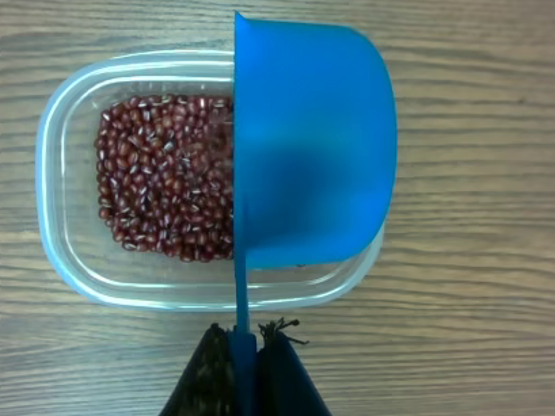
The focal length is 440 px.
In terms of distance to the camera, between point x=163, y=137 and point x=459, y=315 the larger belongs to point x=459, y=315.
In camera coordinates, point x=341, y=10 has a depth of 26.5 cm.
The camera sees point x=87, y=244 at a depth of 26.3 cm.
